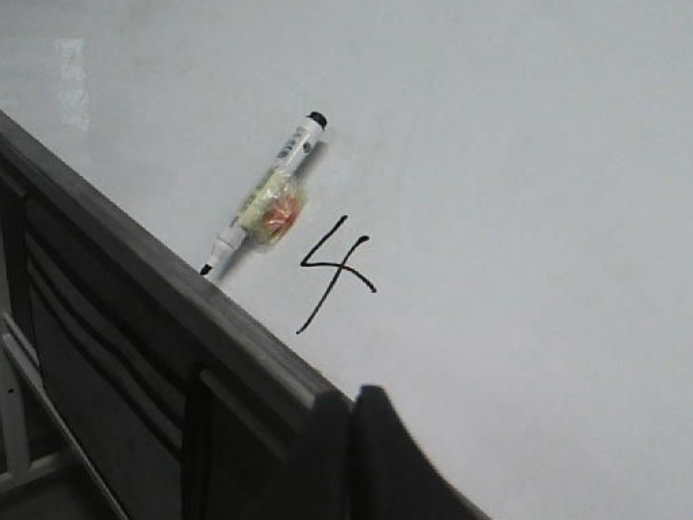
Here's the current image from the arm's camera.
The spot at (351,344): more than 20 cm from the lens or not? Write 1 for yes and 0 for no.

1

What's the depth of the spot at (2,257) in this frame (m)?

It's about 1.025 m away.

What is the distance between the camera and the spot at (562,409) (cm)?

Somewhere near 30.7 cm.

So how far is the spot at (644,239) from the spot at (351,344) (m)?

approx 0.161 m

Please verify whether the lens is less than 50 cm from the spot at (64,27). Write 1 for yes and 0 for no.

0

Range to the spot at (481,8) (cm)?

Somewhere near 44.9 cm.

